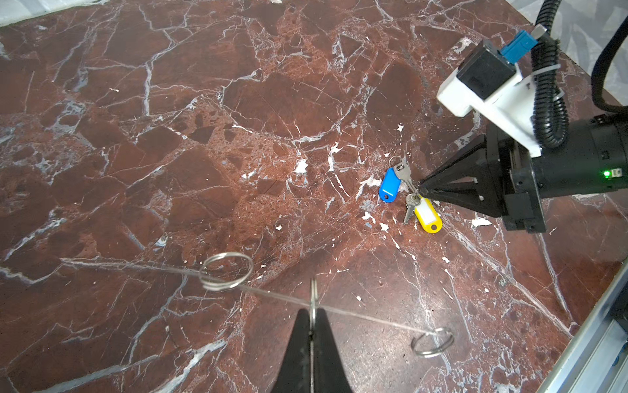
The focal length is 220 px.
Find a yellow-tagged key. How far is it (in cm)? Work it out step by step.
Pixel: (428, 217)
Edges: (420, 203), (436, 231)
Span in pixels = sqrt((436 - 420)^2 + (231 - 203)^2) = 32 px
Physical span: about 3.8 cm
Depth = focal length * physical span / span in pixels = 220 * 3.8 / 32 = 26.1 cm
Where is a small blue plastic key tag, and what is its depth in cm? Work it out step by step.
Pixel: (391, 183)
Edges: (384, 201), (395, 174)
Span in pixels = sqrt((395 - 384)^2 + (201 - 174)^2) = 29 px
Physical span: about 3.9 cm
Depth = focal length * physical span / span in pixels = 220 * 3.9 / 29 = 29.6 cm
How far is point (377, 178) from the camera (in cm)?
28.9
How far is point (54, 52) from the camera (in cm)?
28.9
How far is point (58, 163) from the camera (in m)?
0.246
